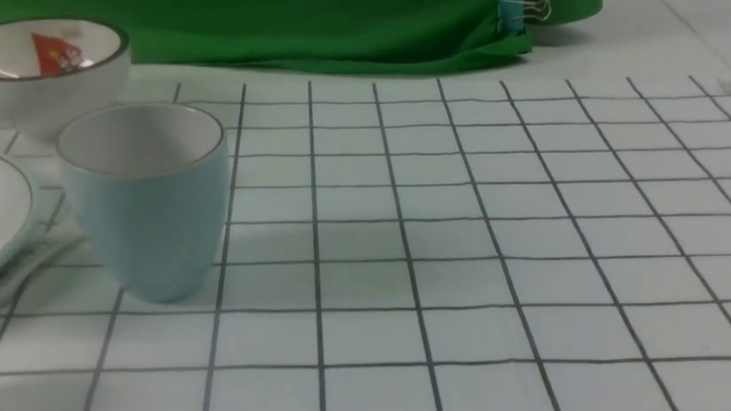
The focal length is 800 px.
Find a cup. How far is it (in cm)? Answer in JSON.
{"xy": [142, 150], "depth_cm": 37.8}
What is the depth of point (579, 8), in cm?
64.2
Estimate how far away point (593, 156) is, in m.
0.496
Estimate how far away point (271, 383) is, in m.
0.335
